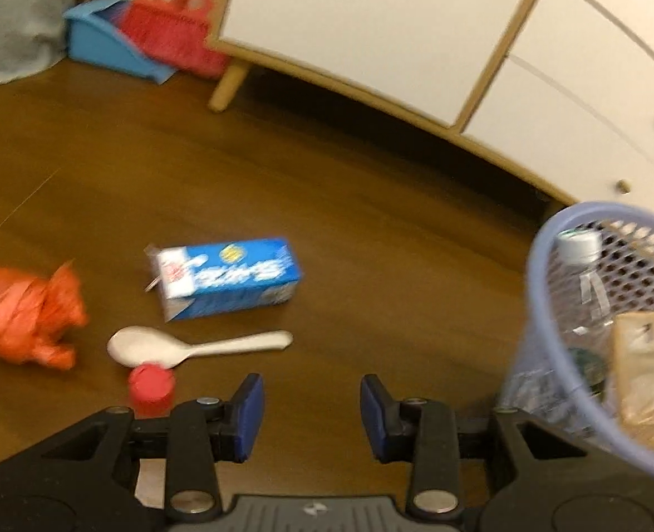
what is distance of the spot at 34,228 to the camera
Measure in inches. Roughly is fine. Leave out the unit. 13
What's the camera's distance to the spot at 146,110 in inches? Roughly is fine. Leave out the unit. 22
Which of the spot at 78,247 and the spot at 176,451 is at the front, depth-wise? spot at 176,451
